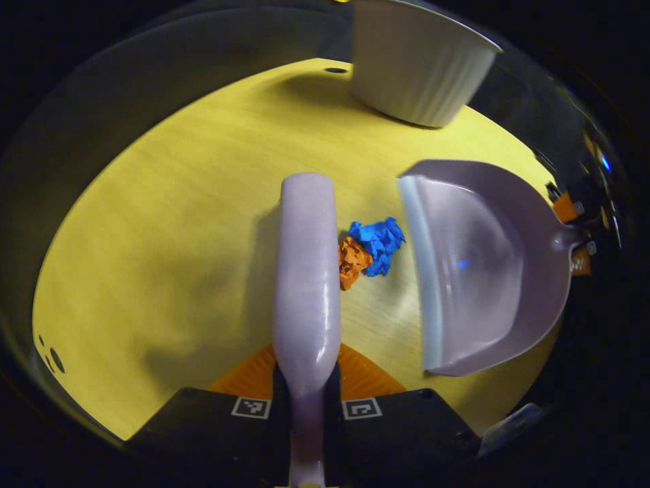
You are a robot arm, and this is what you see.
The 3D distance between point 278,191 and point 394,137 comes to 17.9 centimeters.
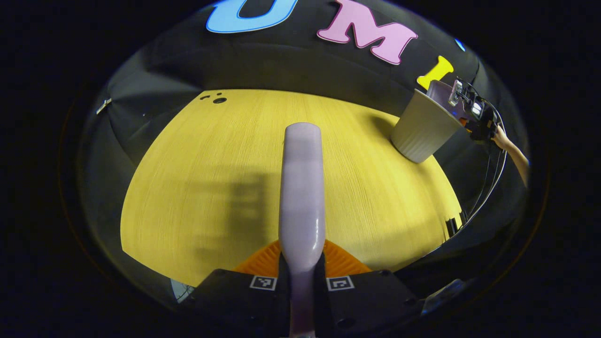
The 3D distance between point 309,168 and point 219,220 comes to 19.1 centimeters.
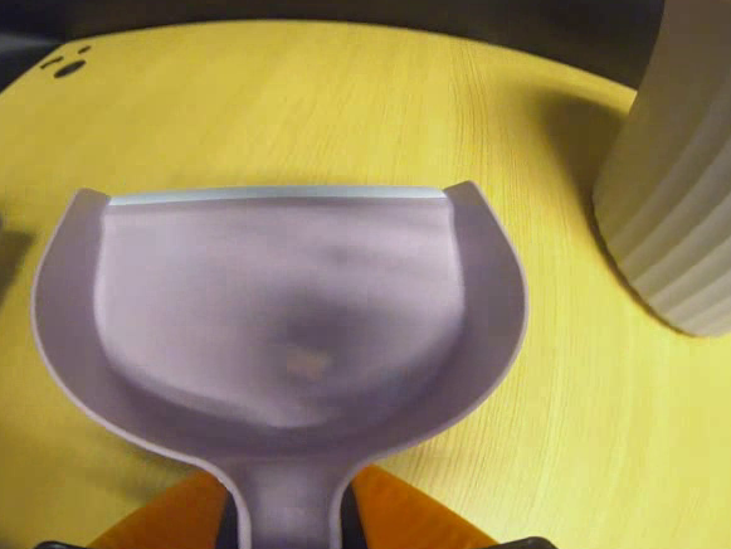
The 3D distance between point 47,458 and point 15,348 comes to 9.6 centimeters.
